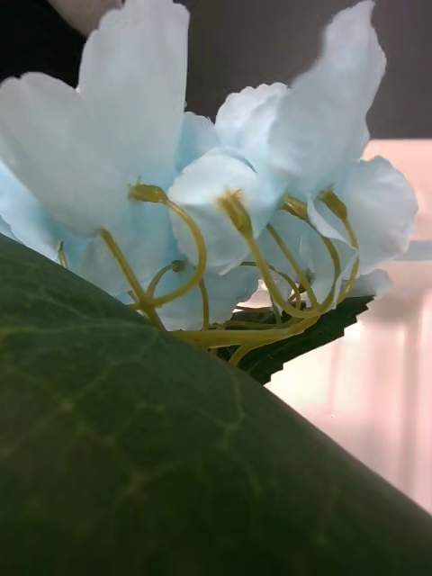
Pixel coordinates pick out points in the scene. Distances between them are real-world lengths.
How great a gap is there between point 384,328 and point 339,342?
0.04 meters

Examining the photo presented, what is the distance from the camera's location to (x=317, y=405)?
0.962ft

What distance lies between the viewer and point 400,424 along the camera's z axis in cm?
27.4

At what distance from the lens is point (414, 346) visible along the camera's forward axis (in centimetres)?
29.4

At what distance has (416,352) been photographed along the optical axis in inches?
11.48

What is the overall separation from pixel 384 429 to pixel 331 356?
68 mm

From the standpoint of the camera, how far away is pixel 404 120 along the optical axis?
398mm

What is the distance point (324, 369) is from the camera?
0.30 meters

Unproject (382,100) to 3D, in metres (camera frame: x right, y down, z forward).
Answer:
(0.202, -0.225, 0.417)

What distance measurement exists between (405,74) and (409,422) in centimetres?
40.4

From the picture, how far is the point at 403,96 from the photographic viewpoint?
412 mm

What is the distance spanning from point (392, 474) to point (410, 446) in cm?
2.5

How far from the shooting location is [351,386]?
292 mm

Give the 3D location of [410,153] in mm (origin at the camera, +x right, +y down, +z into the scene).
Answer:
(207, -142, 368)
